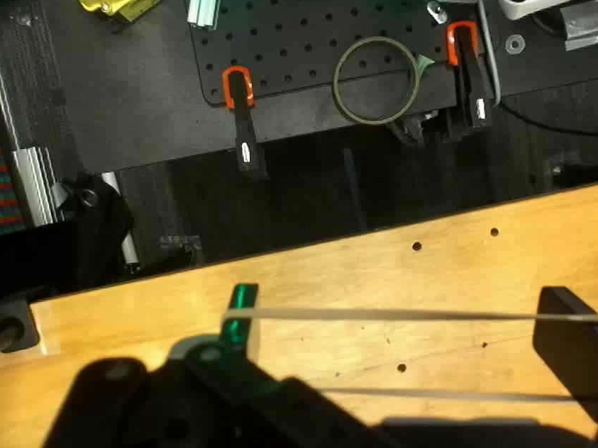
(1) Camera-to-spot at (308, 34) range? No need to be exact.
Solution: 56cm.
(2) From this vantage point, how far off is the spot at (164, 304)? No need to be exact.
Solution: 56cm.
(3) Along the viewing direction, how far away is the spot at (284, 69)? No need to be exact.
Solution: 56cm.
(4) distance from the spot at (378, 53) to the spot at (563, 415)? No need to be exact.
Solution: 44cm.
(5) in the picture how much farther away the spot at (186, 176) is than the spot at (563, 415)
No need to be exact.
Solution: 80cm.
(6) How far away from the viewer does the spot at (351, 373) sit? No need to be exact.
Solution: 56cm.
